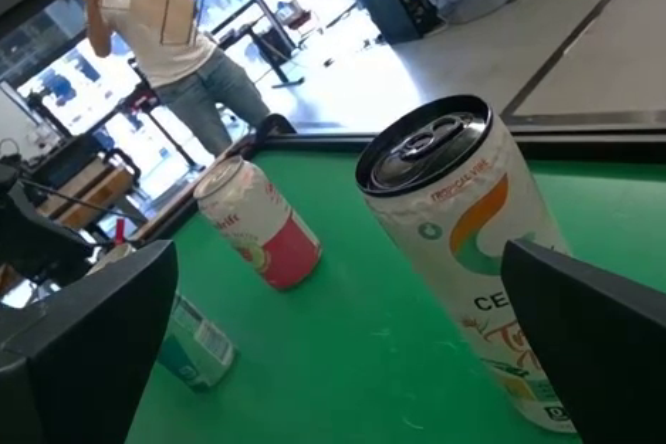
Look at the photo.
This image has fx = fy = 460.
If a photographer sorted just the tall white can at pixel column 446, row 183 and the pink-and-white can at pixel column 247, row 210 into near and far layers, would the tall white can at pixel column 446, row 183 go in the foreground or the background?
the foreground
Looking from the camera, on which side of the tall white can at pixel column 446, row 183 would you find the pink-and-white can at pixel column 247, row 210, right or left?
left
In a horizontally flipped copy of this image, which side of the tall white can at pixel column 446, row 183 would the pink-and-white can at pixel column 247, row 210 be on, left or right?
right
